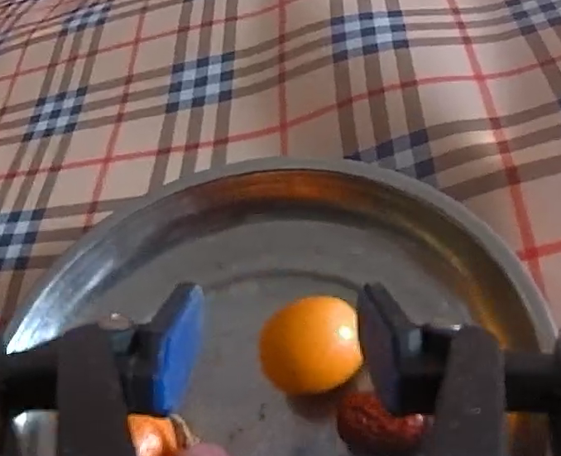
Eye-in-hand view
Compare point <254, 284> with the steel bowl near <461, 227>: which one is closer to the camera? -> the steel bowl near <461, 227>
Would you say point <472, 437> or point <290, 160> is farther from the camera? -> point <290, 160>
depth of point <115, 143> -> ~33.2 cm
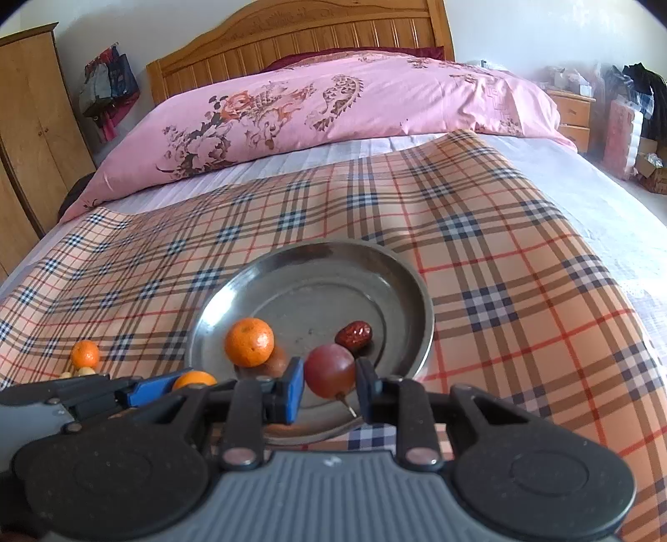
Compare the wooden headboard near <300, 37> with the pink floral quilt near <333, 109>: which one is closer to the camera? -> the pink floral quilt
Would you say point <253, 61> or the round reddish-purple fruit near <329, 370> is farther from the camera? -> point <253, 61>
depth of point <536, 104> -> ~68.5 cm
